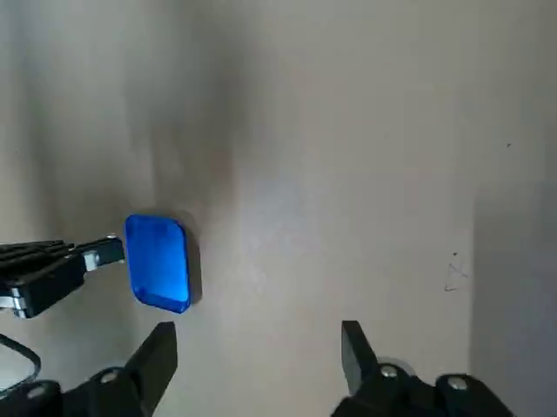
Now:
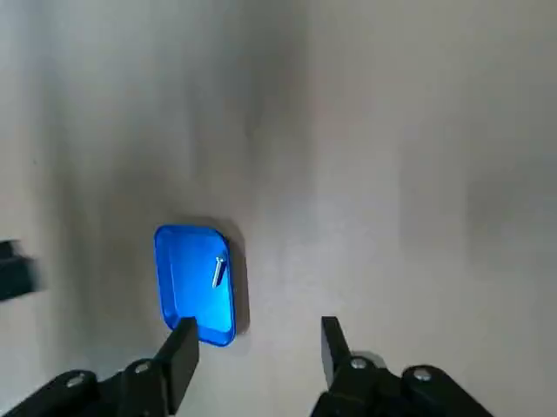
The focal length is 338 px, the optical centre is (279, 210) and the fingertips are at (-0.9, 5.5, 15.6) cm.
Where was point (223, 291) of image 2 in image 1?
[181, 270]
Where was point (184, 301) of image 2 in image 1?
[150, 277]
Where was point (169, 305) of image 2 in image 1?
[137, 281]
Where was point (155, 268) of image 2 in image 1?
[125, 250]
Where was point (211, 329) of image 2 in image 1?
[169, 299]
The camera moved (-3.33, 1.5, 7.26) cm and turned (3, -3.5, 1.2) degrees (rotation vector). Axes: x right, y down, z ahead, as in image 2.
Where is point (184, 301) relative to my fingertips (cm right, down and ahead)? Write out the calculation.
Same point in image 1: (150, 277)
Lens distortion: small
Corrected for the turn = (150, 277) rotated by (-3, 3.5, -1.2) degrees = (173, 296)
Shift in x = 173 - 184 = -11 px
Pixels from centre = 173 - 279 = -106 px
Depth = (focal length * move right - pixels from centre * move ahead) / shift = (338 * (-3.33) - (-106) * 7.26) / (-11) = (-1125.54 - (-769.56)) / (-11) = -355.98 / (-11) = 32.4 cm
Right of the camera = (x - centre x) * depth / focal length = (184 - 279) * 32.4 / 338 = -9.1 cm
Down from the camera = (y - centre y) * depth / focal length = (301 - 210) * 32.4 / 338 = 8.7 cm
From the fingertips = (right, down, depth) - fingertips = (-9.1, 8.7, 32.4) - (-0.9, 5.5, 15.6) = (-8.2, 3.2, 16.8) cm
Between the fingers? no
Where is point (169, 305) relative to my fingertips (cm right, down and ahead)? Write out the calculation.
Same point in image 1: (137, 281)
Lens distortion: small
Corrected for the turn = (137, 281) rotated by (-3, 3.5, -1.2) degrees = (161, 301)
Shift in x = 161 - 169 = -8 px, too small to triangulate
Depth ≈ 33.1 cm
Right of the camera ≈ -10.9 cm
Down from the camera ≈ 9.4 cm
From the fingertips = (right, down, depth) - fingertips = (-10.9, 9.4, 33.1) - (-0.9, 5.5, 15.6) = (-10.0, 3.9, 17.5) cm
Between the fingers? no
